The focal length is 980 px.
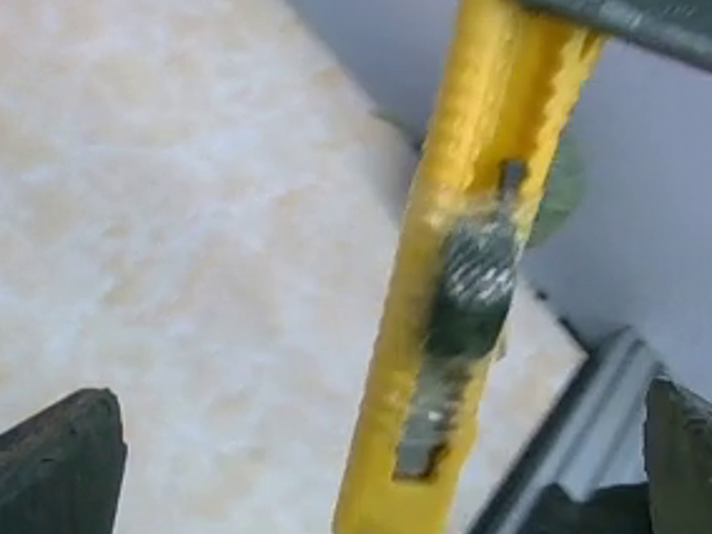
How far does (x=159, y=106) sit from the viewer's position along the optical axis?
0.69 metres

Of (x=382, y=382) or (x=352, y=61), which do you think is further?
(x=352, y=61)

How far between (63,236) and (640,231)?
48.3cm

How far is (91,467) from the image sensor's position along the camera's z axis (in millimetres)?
134

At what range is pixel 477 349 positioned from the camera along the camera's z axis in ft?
0.54

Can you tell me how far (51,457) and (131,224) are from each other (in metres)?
0.52

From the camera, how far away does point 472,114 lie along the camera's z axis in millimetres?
154

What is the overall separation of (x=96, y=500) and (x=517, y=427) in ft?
2.08

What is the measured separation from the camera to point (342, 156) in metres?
0.78

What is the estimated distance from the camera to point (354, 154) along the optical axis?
31.03 inches

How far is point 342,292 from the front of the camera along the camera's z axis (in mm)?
706

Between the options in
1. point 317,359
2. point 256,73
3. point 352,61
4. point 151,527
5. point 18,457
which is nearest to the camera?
point 18,457

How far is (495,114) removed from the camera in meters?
0.15

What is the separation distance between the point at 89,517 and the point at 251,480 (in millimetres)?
464

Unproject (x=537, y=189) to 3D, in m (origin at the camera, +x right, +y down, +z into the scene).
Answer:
(0.030, -0.013, 0.163)

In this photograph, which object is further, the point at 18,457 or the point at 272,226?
the point at 272,226

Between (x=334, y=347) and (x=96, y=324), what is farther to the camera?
(x=334, y=347)

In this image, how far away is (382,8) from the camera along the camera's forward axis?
0.85 metres

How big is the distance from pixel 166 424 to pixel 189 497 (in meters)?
0.04

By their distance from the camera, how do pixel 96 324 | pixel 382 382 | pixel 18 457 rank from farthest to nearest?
pixel 96 324 → pixel 382 382 → pixel 18 457

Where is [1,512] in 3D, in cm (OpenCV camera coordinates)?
(-3.7, 2.6, 10.3)

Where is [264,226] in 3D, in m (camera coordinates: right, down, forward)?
(-0.064, -0.028, 0.692)

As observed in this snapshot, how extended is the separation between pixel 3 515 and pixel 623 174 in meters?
0.77
